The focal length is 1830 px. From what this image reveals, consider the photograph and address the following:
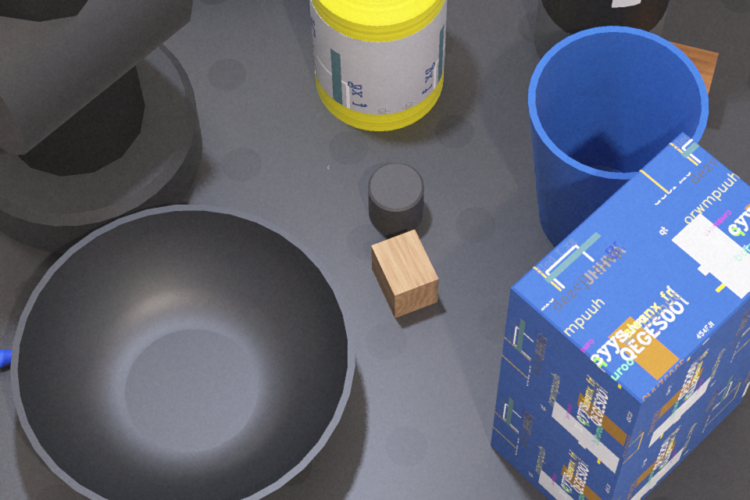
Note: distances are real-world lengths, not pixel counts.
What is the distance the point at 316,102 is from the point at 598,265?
0.252 m

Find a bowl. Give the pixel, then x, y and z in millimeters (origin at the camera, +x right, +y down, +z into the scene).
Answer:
(183, 358), at (-84, 48, 802)

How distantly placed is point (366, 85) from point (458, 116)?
5.9 cm

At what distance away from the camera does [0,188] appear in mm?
807

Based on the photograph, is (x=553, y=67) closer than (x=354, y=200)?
Yes

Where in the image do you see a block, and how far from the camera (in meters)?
(405,273), 0.799 meters

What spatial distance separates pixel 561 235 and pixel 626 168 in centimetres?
5.3

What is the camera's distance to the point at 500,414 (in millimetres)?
749

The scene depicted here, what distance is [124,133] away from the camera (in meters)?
0.804

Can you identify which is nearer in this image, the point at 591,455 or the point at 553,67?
the point at 591,455

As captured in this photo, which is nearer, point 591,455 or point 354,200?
point 591,455

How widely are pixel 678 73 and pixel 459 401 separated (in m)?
0.169

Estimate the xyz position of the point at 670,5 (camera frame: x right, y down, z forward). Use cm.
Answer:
(14.4, -11.9, 89.1)

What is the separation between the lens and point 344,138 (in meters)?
0.858

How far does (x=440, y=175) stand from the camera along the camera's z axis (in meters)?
0.848

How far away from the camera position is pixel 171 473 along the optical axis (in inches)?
30.56

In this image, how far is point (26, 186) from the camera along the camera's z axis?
808 millimetres

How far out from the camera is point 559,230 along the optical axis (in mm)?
809

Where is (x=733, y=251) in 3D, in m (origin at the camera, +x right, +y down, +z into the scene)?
(0.129, 0.000, 0.655)
